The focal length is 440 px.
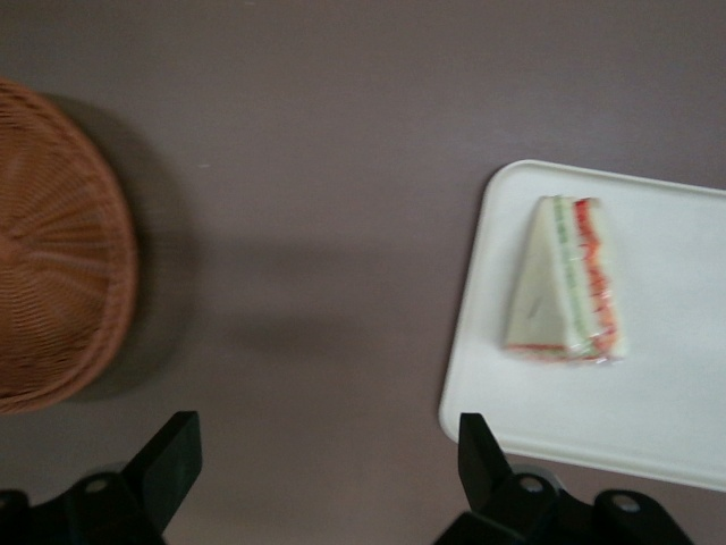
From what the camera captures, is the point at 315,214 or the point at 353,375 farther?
the point at 353,375

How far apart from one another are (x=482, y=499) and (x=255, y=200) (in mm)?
334

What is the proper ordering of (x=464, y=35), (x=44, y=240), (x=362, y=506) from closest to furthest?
(x=464, y=35)
(x=44, y=240)
(x=362, y=506)

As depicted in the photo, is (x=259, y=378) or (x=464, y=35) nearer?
(x=464, y=35)

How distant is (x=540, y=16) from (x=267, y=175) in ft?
0.86

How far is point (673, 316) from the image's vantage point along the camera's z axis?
0.39 metres

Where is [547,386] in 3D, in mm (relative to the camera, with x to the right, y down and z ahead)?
(168, 100, 407)

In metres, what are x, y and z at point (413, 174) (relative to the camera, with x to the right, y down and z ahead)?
(0.041, -0.090, 0.382)

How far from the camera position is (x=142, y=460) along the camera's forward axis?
0.12 m

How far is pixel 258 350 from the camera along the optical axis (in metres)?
0.42

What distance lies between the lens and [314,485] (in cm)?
44.5

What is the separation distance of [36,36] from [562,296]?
49.0 centimetres

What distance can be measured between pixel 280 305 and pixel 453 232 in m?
0.17

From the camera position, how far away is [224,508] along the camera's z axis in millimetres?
457

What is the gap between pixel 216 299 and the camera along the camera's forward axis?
41.5 centimetres

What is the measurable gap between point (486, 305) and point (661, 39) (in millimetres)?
255

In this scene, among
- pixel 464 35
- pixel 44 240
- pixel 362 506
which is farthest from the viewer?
pixel 362 506

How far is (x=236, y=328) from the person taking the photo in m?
0.42

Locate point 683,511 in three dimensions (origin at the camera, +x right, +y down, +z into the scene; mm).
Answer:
(304, 224, 421)

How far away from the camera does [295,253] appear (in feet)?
1.32

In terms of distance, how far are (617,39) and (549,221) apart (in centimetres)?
15.4

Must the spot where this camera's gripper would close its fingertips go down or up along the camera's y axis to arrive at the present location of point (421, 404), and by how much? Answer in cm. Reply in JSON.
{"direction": "down", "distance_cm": 6.9}

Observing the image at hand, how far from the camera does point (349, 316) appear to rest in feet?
1.34

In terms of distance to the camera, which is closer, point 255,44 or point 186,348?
point 255,44

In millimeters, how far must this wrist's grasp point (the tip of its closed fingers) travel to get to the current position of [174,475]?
57

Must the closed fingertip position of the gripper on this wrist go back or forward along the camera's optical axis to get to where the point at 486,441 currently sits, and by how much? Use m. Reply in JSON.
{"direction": "back", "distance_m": 0.038}

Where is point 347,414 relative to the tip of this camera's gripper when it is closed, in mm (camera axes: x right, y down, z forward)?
(-6, 81, 265)
